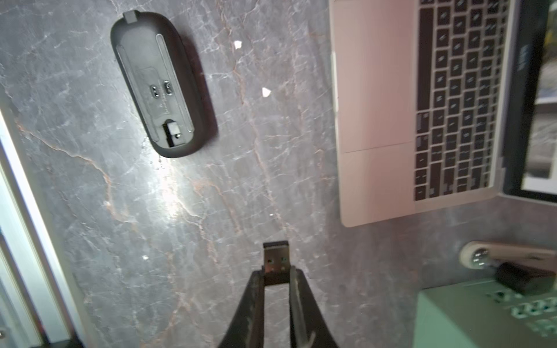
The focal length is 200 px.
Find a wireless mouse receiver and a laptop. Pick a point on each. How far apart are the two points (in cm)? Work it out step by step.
Wireless mouse receiver: pixel (148, 46), depth ~ 15.6 cm
Laptop: pixel (445, 117), depth ~ 22.2 cm
Gap in the image plane ~ 29.9 cm
Depth gap = 22.2 - 15.6 = 6.6 cm
Total distance = sqrt(gap in the image plane**2 + depth gap**2) = sqrt(29.9**2 + 6.6**2) = 30.6 cm
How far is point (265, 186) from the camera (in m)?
0.221
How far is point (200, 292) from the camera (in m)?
0.237
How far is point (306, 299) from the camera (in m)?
0.072
